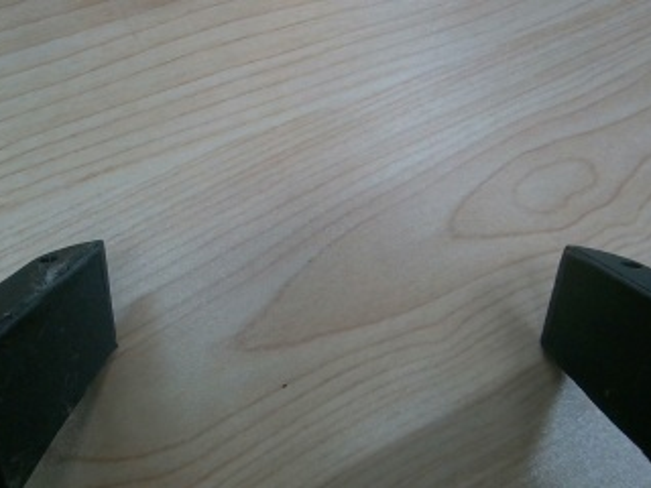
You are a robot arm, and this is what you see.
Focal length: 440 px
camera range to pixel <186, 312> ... 97mm.
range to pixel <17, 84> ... 121mm.
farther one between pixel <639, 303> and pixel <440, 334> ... Pixel <440, 334>.
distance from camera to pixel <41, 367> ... 62mm.
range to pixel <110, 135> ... 115mm.
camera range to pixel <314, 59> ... 132mm.
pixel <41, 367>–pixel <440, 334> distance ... 77mm.
